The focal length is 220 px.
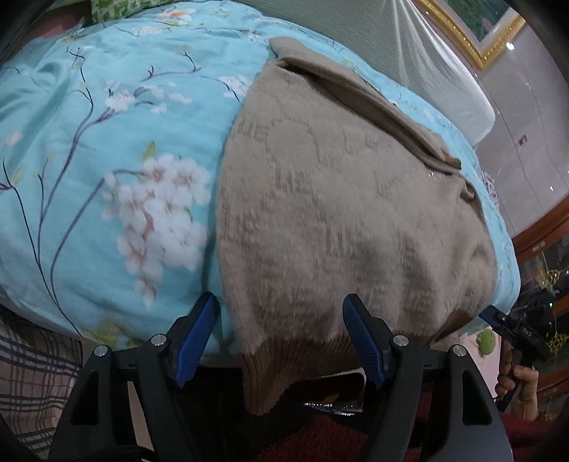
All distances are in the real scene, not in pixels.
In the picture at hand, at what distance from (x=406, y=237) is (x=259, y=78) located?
21.5 centimetres

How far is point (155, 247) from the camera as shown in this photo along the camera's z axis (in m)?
0.100

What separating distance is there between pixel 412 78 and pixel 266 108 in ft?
2.512

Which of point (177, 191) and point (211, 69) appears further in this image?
point (211, 69)

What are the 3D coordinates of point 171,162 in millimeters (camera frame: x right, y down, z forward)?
(-64, -44, 111)

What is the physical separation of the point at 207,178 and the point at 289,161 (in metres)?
0.062

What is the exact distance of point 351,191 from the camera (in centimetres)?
16.5

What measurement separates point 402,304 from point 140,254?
18.7cm

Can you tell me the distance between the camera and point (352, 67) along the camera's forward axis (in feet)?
1.328

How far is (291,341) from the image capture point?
0.393ft

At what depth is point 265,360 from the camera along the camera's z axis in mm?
113

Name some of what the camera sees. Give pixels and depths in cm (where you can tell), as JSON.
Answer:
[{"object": "blue floral bed cover", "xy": [107, 160], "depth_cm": 8.9}, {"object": "beige knitted sweater", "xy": [338, 213], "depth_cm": 14.9}, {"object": "grey striped bolster", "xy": [409, 46]}]

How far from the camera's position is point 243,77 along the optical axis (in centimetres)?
18.9

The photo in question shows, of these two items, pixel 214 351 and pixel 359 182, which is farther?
pixel 359 182

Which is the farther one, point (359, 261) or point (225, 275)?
point (359, 261)

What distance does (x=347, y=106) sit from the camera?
10.28 inches

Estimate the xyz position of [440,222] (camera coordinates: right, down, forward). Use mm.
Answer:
(196, -19, 218)

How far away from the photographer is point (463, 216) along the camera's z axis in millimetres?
277
